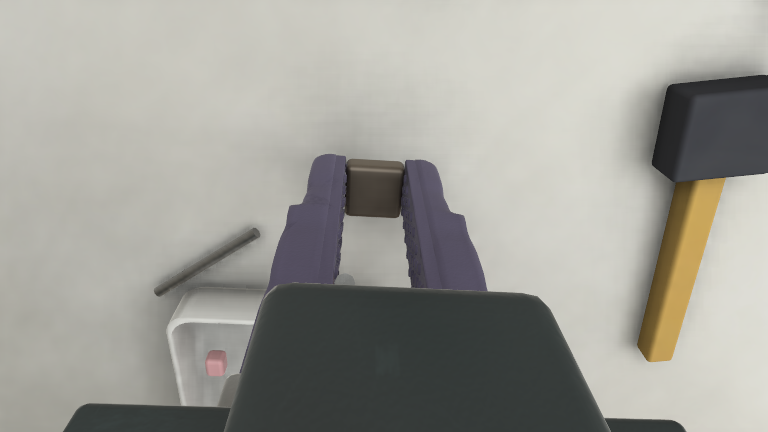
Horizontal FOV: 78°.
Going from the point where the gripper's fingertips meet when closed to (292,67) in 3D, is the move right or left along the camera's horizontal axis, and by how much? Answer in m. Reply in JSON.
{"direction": "left", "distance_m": 0.031}

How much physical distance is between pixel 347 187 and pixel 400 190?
0.72 inches

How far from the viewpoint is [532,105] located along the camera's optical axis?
185 mm

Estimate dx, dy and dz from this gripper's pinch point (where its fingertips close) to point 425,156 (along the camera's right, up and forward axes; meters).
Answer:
(0.021, 0.011, 0.027)

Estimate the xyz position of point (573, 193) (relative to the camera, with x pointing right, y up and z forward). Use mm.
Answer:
(83, 10, 206)

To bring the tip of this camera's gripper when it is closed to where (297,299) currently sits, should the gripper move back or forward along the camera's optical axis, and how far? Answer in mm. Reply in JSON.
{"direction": "back", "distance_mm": 120}

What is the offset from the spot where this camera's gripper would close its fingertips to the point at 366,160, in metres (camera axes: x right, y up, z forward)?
(-0.003, 0.006, -0.007)

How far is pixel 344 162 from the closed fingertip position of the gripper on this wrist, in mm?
15

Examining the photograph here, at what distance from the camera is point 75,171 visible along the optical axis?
0.636ft

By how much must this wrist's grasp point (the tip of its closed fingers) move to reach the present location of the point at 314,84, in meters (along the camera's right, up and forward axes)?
(-0.023, 0.037, 0.011)

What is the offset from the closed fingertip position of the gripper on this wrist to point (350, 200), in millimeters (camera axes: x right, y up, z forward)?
(-8, -8, -5)

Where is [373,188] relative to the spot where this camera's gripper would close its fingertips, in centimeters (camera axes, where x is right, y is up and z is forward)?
(0.0, -0.4, -0.7)

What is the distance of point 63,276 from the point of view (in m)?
0.22

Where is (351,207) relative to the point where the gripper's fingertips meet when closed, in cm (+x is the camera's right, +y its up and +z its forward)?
(-0.8, -1.0, -0.4)

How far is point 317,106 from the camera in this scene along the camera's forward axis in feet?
0.60

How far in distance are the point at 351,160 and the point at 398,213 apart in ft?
0.08

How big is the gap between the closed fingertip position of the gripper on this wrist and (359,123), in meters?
0.03

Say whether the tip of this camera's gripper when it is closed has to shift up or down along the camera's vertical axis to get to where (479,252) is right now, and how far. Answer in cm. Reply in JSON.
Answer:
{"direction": "down", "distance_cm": 3.0}

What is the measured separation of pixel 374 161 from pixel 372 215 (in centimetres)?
1.9

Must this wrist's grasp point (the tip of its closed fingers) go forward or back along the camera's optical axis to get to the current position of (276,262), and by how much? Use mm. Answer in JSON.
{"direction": "back", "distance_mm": 62}
